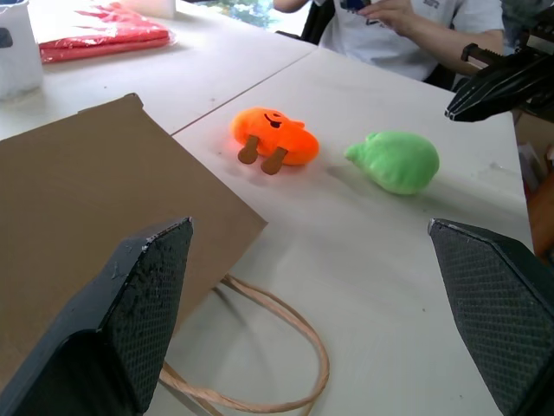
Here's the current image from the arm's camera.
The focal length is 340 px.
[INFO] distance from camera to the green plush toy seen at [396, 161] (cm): 34.3
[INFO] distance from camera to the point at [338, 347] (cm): 22.9
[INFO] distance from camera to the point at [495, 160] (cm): 47.9
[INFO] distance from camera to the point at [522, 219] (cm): 38.1
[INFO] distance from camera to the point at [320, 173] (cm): 37.5
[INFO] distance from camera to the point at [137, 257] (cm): 6.9
